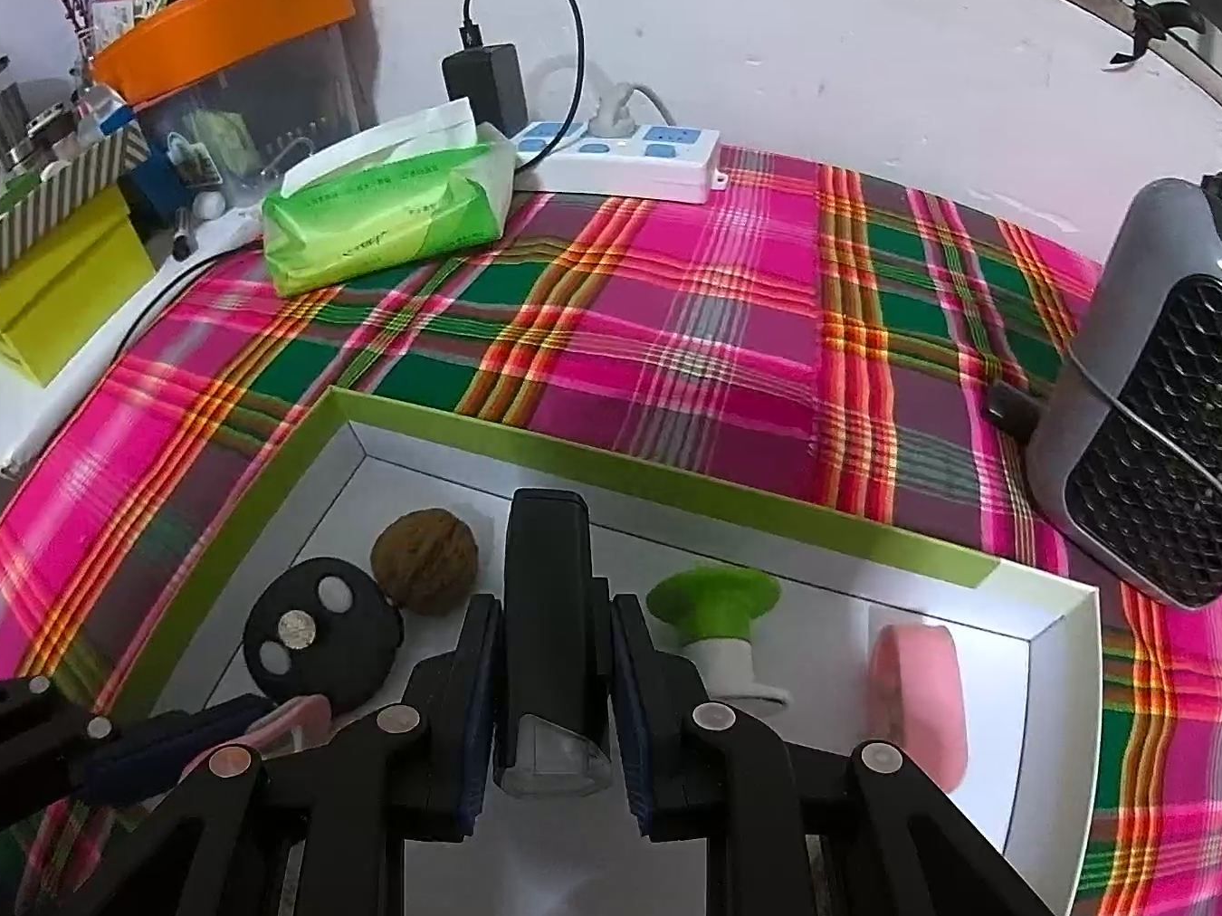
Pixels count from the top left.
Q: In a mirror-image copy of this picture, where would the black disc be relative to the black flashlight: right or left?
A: Right.
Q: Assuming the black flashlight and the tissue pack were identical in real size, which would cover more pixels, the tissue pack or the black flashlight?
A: The black flashlight.
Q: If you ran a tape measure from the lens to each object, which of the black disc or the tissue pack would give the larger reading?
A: The tissue pack.
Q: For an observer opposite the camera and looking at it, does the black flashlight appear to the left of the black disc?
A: Yes.
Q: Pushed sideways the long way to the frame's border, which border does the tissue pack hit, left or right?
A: Right.
